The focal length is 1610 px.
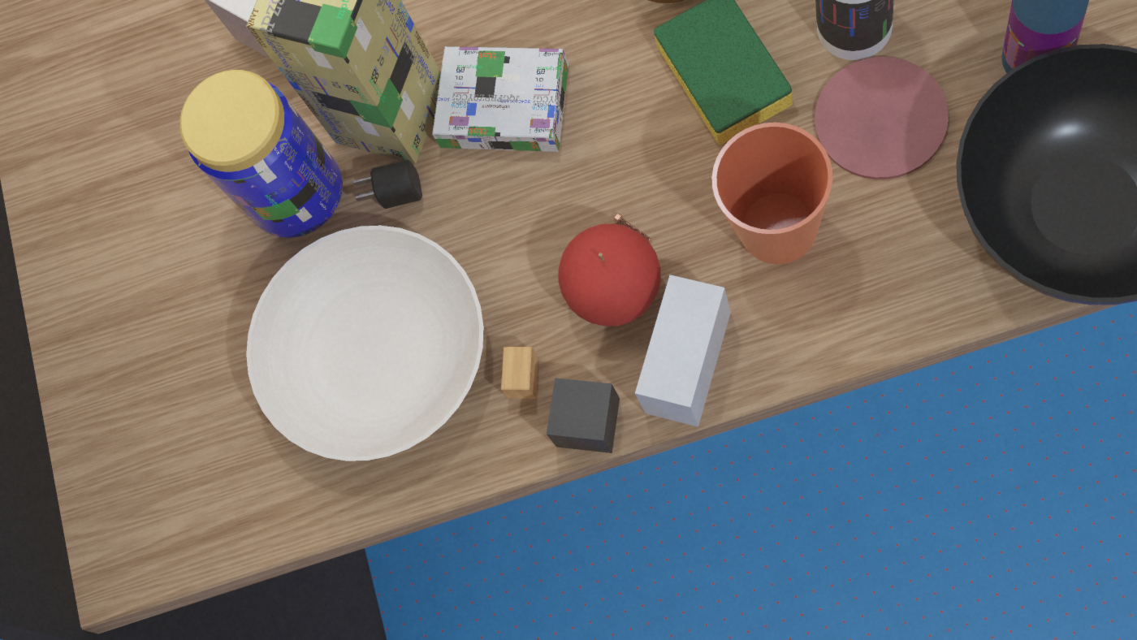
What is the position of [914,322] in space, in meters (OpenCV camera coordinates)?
(0.239, 0.002, 1.113)

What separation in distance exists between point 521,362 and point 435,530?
0.95m

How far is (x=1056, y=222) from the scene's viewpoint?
3.652ft

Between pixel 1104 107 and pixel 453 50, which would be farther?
pixel 453 50

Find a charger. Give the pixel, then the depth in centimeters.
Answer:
[392, 184], 117.6 centimeters

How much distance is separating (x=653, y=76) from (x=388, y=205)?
22.0cm

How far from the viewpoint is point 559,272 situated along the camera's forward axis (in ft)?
3.67

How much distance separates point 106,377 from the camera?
1.21 metres

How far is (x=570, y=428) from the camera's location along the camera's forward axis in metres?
1.09

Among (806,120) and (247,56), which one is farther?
(247,56)

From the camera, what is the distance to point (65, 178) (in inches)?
49.66

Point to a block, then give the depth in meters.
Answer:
(583, 415), 1.092 meters

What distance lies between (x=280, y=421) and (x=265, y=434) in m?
0.04

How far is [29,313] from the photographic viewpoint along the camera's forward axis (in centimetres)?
123.2

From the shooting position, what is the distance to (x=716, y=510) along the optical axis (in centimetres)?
198.0

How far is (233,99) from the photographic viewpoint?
109.3 centimetres

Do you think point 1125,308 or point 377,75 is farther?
point 1125,308

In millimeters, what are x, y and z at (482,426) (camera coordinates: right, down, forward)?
(-61, 76, 1144)

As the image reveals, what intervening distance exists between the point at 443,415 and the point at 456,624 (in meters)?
0.93
